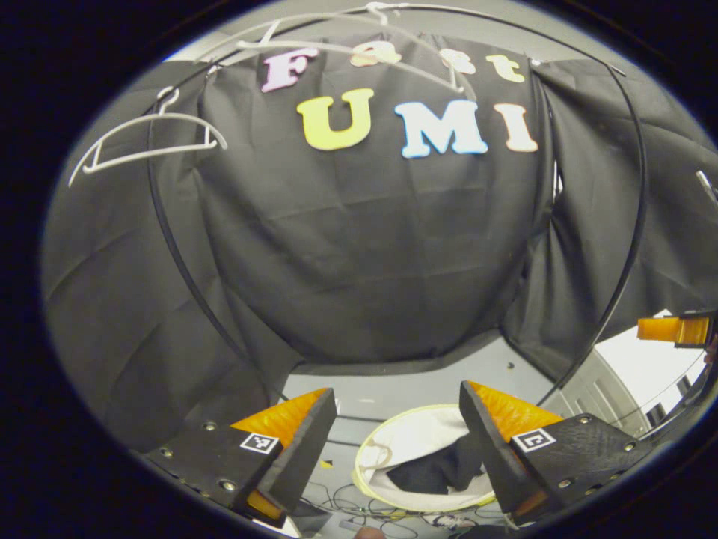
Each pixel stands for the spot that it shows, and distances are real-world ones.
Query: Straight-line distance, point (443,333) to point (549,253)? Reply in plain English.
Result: The distance is about 72.4 centimetres.
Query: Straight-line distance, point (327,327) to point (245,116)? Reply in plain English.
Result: The distance is about 124.1 centimetres.
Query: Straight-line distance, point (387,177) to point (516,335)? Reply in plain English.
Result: The distance is about 108.9 centimetres.
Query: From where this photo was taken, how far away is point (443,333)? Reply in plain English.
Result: Around 112.0 centimetres.
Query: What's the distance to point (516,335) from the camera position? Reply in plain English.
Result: The camera is 101.1 centimetres from point (516,335).
